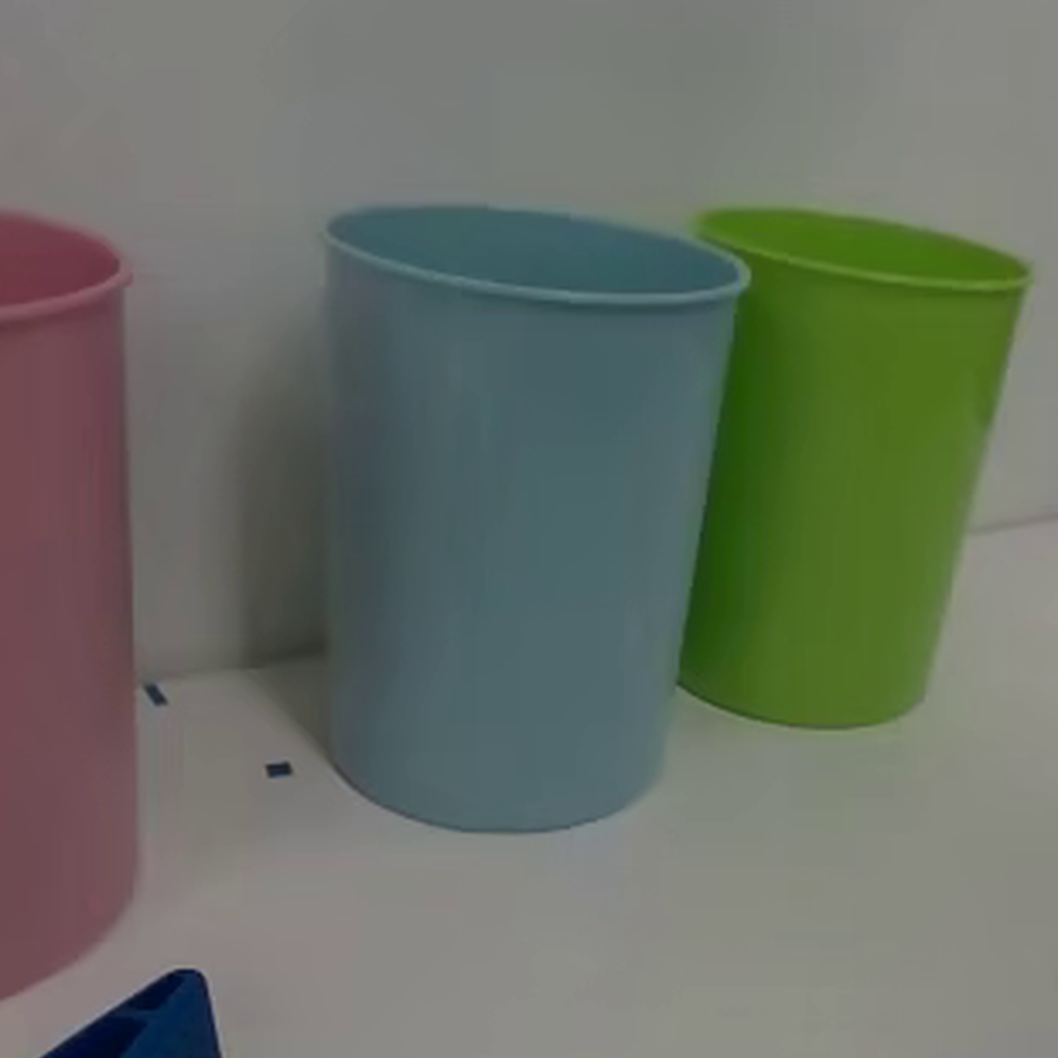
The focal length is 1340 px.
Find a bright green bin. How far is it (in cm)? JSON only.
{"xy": [861, 397], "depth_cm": 58.9}
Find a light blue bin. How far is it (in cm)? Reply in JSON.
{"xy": [520, 465], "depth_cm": 47.9}
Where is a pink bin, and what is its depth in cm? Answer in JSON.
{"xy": [25, 694], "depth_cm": 39.4}
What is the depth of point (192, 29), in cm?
50.6
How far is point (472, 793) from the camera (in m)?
0.540
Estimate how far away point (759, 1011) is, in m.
0.468
